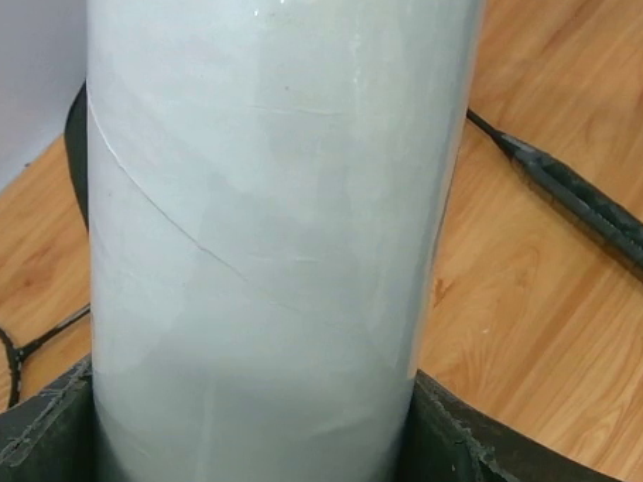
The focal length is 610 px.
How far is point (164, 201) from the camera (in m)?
0.088
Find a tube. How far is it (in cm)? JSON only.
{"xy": [280, 58], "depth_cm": 7.8}
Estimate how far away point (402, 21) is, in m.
0.079
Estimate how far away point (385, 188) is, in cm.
8.7
